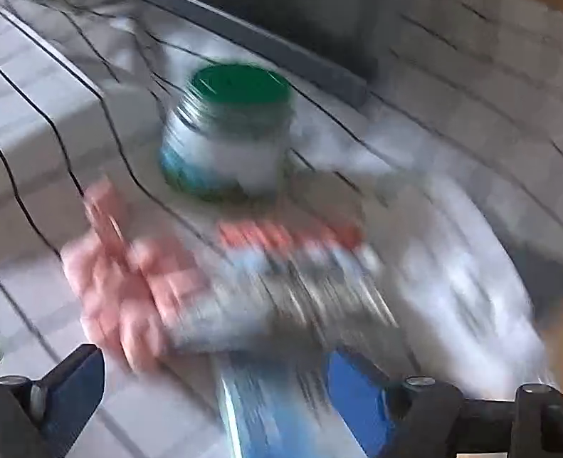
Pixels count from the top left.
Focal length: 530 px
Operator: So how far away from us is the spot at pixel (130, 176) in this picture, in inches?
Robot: Around 13.4 inches
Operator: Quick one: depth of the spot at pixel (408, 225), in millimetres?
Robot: Around 326 millimetres
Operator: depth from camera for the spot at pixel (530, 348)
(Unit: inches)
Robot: Around 9.8 inches
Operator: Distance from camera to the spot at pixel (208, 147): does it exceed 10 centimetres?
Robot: Yes
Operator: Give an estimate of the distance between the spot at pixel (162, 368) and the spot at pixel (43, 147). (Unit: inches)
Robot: Around 6.3 inches
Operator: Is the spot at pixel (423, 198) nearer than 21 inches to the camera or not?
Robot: Yes
